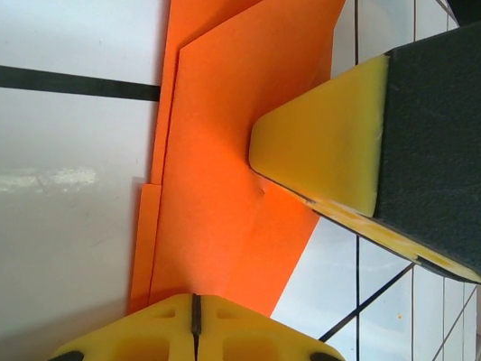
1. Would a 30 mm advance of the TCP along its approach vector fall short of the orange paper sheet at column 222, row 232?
No
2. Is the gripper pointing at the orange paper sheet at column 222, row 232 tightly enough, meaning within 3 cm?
Yes
